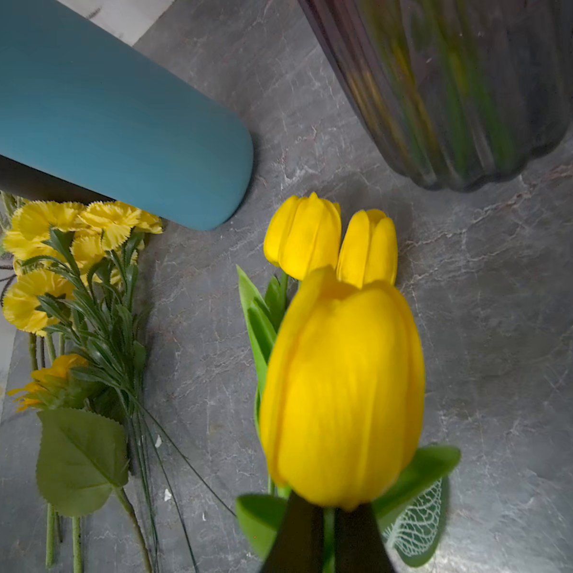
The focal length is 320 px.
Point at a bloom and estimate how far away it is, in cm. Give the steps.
Pixel: (367, 263)
Edges: (341, 248), (397, 248)
Size in pixels = 397 - 341 = 56 px
True size ≈ 2.9 cm
Depth = focal length × true size / size in pixels = 320 × 2.9 / 56 = 16.6 cm
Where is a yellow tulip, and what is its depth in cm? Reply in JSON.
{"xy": [303, 231], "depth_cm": 18.0}
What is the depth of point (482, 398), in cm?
15.5
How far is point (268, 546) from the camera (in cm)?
8.6
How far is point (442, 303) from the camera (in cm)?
17.3
